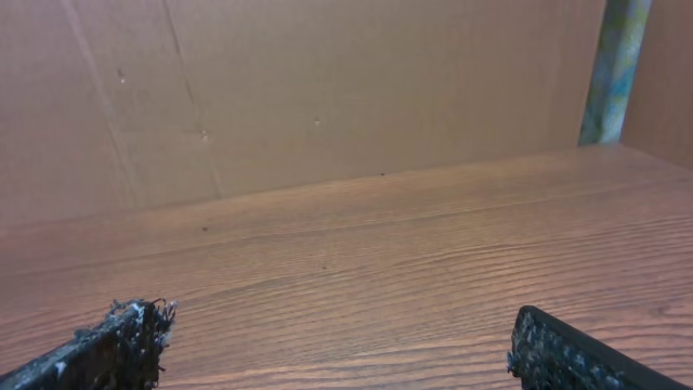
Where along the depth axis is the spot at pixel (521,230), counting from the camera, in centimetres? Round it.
Close to 44 cm.
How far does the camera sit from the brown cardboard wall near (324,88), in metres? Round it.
It's about 0.58 m away.
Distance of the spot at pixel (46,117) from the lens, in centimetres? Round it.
Somewhere near 56 cm.
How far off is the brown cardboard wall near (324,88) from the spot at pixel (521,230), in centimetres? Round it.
They're about 36 cm apart.
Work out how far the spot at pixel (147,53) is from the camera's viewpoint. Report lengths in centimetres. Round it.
The depth is 54 cm.
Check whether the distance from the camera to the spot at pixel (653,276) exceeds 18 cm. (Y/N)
Y.
